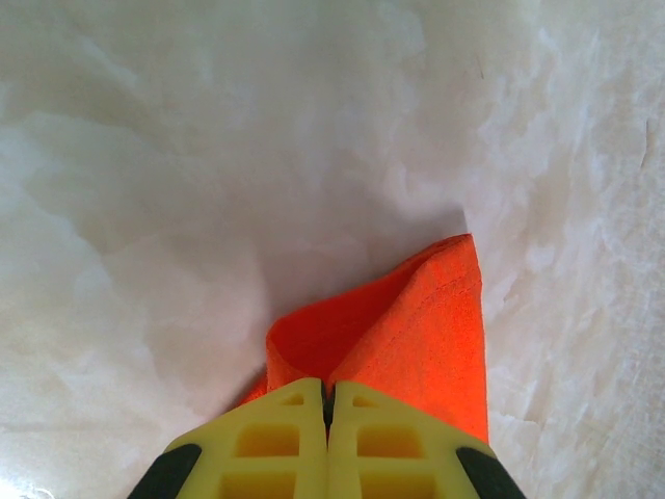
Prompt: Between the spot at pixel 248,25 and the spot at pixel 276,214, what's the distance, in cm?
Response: 5.0 centimetres.

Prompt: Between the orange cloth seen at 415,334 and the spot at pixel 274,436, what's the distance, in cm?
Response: 9.1 centimetres.

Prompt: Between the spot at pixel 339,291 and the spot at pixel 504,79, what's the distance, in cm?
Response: 10.4 centimetres.

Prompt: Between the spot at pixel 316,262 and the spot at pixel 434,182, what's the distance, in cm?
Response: 5.5 centimetres.

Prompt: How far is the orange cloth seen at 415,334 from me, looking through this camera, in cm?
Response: 15.4 centimetres.

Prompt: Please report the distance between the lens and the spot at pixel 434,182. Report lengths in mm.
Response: 151 millimetres.

